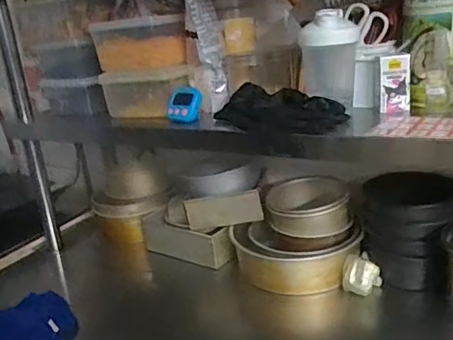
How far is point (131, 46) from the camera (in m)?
0.882
